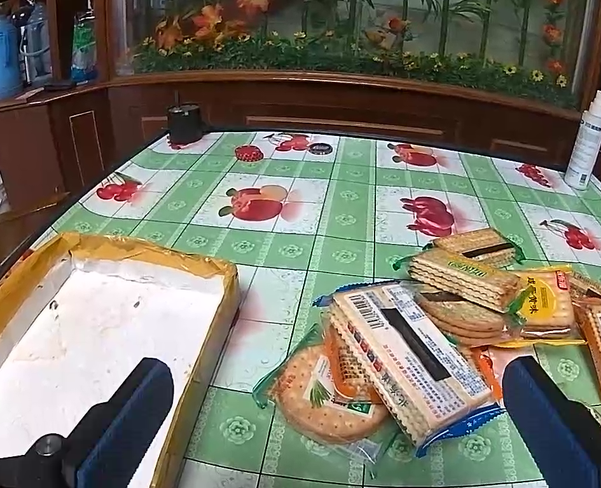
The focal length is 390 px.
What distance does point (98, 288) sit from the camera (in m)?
0.322

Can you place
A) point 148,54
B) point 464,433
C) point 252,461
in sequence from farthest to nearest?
1. point 148,54
2. point 252,461
3. point 464,433

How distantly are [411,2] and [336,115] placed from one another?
47.9 cm

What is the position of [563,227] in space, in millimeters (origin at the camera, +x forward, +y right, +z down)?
(432, 343, -22)

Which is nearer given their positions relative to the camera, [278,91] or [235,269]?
[235,269]

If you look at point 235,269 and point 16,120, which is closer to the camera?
point 235,269

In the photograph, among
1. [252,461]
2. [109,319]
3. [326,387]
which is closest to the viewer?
[252,461]

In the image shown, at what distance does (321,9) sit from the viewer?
113.2cm

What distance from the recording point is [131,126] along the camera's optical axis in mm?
1339

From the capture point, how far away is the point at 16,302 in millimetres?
264

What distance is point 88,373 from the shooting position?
250 millimetres

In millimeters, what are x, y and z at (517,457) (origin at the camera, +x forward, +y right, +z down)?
(198, 137, 139)

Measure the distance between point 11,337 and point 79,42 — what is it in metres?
1.380

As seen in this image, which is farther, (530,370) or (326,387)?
(326,387)

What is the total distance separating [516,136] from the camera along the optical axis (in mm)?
1193

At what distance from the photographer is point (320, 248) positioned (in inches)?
15.18

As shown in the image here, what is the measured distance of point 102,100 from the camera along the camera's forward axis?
4.178ft

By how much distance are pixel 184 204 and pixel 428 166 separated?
35.4 centimetres

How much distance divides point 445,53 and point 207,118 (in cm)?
85.2

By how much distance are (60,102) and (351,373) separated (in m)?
1.453

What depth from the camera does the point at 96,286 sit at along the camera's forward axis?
324 mm

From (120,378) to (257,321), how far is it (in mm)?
117

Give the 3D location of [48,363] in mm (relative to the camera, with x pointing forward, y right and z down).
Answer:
(252, -201, 92)
